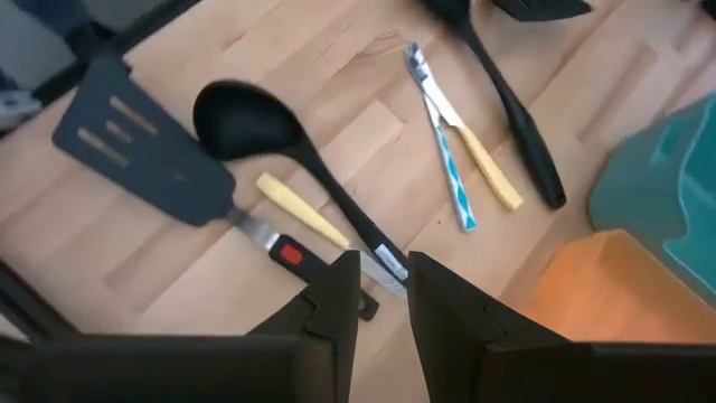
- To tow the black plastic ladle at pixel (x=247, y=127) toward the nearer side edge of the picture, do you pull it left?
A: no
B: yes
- B: yes
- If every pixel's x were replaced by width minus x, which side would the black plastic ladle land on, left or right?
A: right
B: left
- A: right
